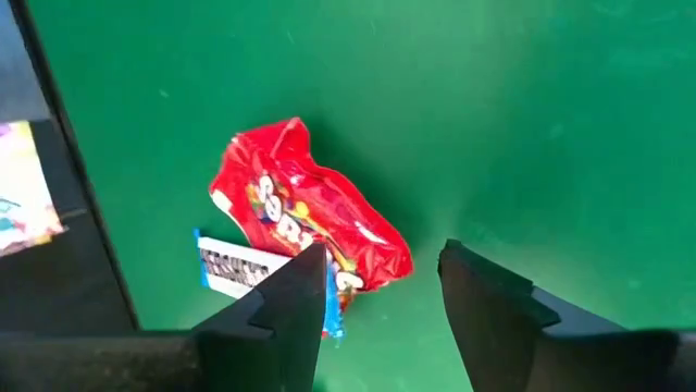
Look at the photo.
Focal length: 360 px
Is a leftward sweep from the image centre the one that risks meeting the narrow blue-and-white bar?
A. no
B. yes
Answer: B
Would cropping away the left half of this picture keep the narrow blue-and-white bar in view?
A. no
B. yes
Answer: A
